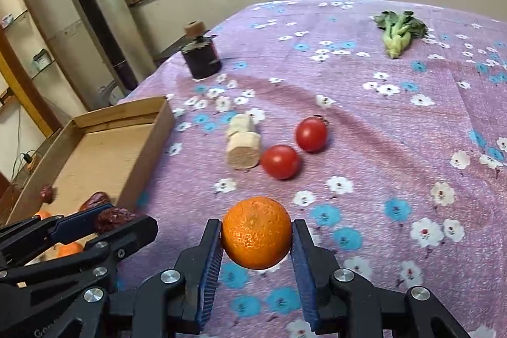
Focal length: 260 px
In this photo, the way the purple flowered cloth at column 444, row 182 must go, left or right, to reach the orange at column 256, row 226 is left.
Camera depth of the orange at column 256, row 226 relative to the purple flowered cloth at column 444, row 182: closer.
